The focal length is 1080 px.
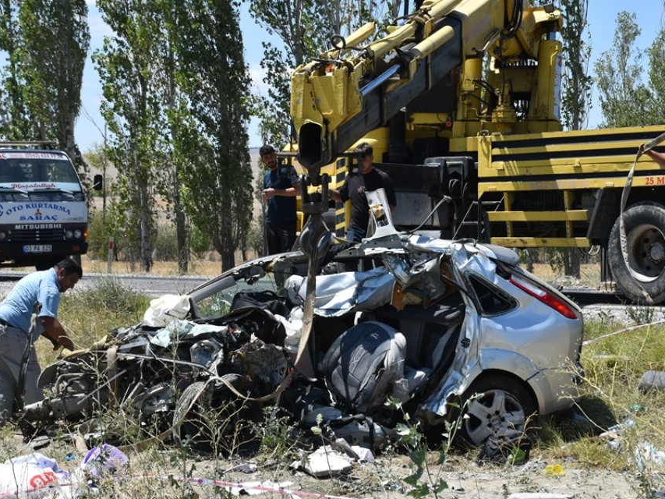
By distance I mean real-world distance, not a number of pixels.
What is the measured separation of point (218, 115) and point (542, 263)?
66.1 ft

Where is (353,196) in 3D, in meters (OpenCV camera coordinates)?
(0.23, -0.59, 11.91)

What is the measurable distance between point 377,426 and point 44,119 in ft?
100

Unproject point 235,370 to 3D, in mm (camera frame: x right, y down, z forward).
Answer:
(-648, 813, 7265)

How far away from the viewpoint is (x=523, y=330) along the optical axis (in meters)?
7.41

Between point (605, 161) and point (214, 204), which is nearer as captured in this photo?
point (605, 161)

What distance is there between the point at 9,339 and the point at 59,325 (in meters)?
0.44

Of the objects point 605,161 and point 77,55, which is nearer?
point 605,161

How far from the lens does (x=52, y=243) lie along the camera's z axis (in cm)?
2168

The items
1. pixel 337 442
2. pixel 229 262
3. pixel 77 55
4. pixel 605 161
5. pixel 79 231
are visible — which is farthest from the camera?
pixel 77 55

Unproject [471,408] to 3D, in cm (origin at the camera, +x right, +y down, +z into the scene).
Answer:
(93, 106, 717)

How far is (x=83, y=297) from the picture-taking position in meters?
14.4

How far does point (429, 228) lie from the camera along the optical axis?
14888 mm

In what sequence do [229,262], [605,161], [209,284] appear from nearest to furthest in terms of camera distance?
[209,284] < [605,161] < [229,262]

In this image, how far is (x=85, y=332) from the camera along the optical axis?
12.3 m

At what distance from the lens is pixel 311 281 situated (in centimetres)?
750

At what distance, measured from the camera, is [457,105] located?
15220mm

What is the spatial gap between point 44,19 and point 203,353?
29781 mm

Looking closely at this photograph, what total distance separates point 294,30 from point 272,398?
21799mm

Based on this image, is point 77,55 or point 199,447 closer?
point 199,447

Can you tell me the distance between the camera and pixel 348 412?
733 centimetres

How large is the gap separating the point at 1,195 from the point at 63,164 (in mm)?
1438

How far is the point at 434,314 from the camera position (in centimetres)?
754
